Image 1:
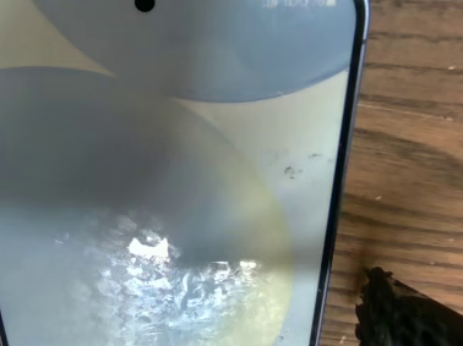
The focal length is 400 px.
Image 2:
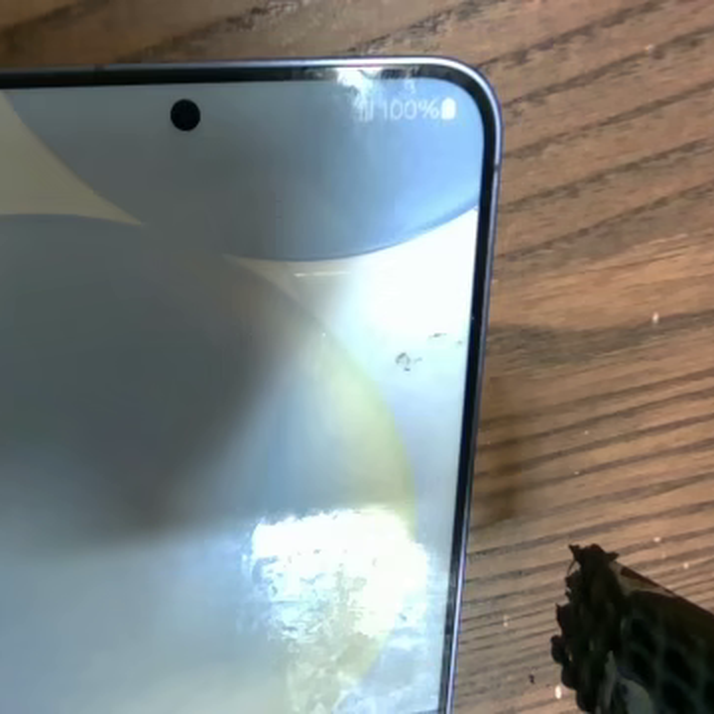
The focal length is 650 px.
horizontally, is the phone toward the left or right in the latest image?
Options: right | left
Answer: left
